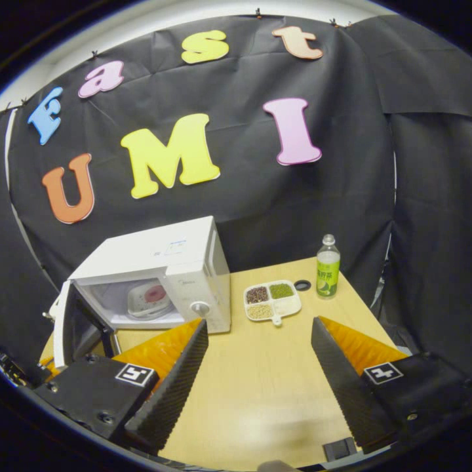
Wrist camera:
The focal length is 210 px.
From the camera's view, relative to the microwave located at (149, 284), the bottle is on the right.
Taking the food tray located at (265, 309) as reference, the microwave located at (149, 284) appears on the left side in the photo.
